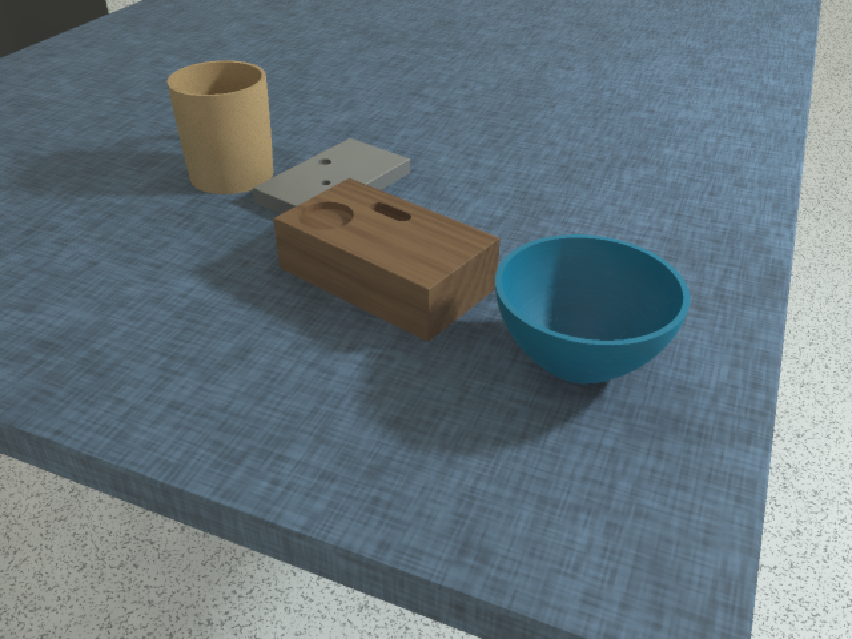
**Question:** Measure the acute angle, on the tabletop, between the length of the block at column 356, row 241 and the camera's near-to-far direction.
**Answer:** Approximately 52°.

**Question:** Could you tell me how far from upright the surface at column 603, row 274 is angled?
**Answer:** Approximately 25°.

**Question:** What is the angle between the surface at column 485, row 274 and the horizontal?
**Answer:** Approximately 90°.

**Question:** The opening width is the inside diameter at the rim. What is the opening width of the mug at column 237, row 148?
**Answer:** Approximately 72 millimeters.

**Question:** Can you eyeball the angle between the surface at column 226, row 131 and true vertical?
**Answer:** Approximately 2°.

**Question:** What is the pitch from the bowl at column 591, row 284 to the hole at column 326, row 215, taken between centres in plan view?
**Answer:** Approximately 200 millimeters.

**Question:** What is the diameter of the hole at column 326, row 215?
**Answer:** Approximately 39 millimeters.

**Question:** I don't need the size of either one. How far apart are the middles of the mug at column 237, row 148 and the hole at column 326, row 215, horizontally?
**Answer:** Approximately 174 millimeters.

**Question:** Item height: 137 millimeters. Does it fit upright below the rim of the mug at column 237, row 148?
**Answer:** No.

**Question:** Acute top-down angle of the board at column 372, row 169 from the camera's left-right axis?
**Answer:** Approximately 53°.

